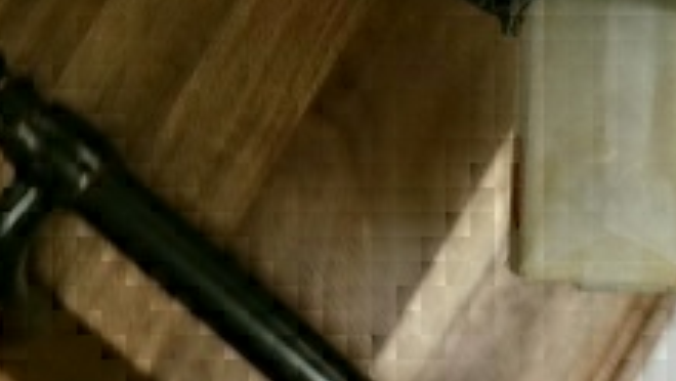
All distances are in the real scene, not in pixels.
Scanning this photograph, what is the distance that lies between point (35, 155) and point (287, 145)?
0.328 feet

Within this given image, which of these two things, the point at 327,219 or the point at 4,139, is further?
the point at 327,219

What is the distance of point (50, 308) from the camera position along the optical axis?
356 millimetres

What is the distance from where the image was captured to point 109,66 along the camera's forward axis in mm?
381

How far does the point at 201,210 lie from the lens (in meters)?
0.37

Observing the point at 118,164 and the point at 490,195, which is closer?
the point at 118,164

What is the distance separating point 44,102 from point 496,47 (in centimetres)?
16.8

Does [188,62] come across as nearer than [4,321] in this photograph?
No

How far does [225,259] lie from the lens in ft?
1.02

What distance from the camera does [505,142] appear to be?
36.9cm

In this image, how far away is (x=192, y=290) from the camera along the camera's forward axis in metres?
0.31

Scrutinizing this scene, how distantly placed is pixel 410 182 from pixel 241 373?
0.324 feet

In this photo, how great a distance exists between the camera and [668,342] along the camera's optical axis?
382 mm

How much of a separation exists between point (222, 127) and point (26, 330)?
106 millimetres

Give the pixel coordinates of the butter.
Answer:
[613,152]

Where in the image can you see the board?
[265, 75]

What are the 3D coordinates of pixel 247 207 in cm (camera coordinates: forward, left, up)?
(37.3, 3.5, -0.7)

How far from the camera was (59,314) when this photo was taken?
0.36 meters

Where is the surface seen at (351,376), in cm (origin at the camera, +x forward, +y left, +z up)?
(30.5, -0.4, -6.0)

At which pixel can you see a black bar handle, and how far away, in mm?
[265, 336], 306 mm
